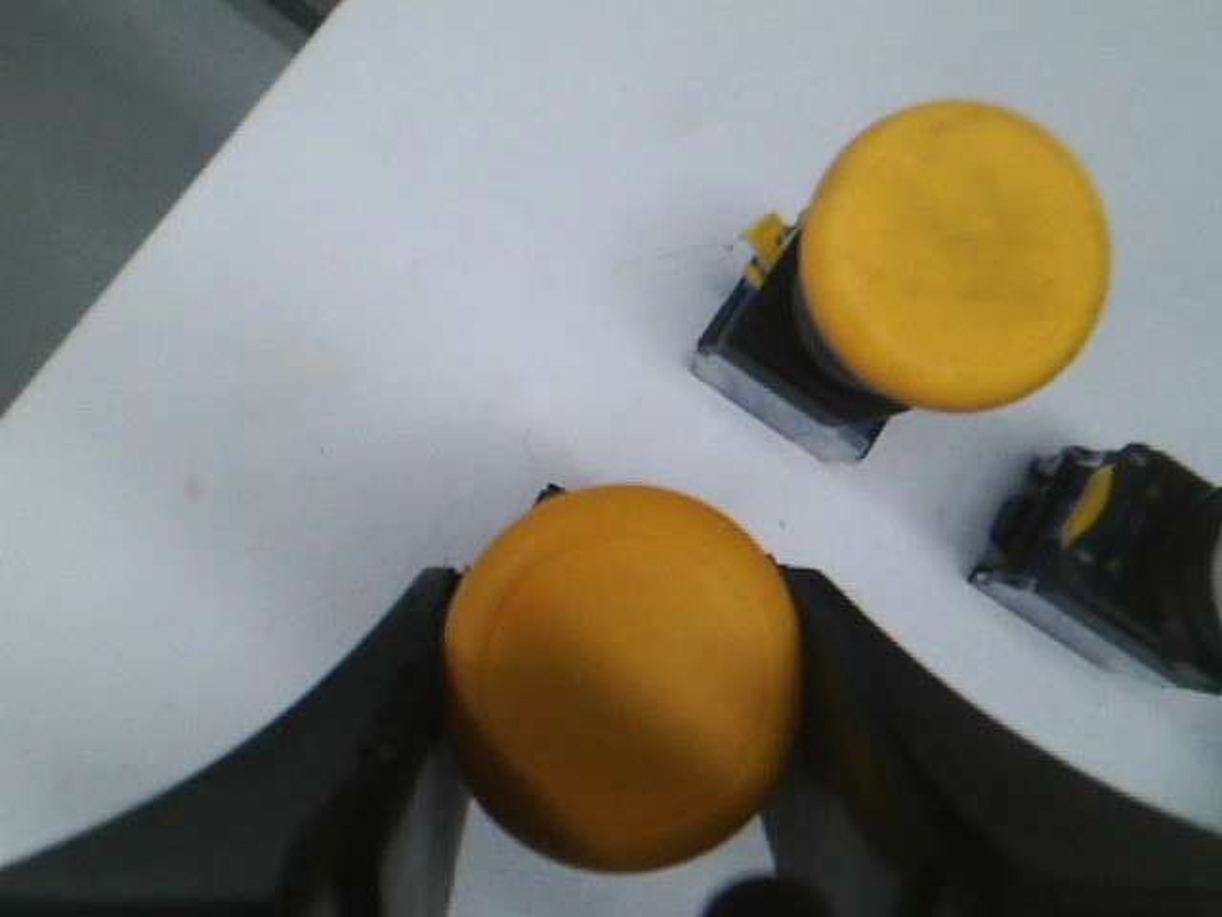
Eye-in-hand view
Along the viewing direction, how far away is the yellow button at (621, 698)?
99 mm
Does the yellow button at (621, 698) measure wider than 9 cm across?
no
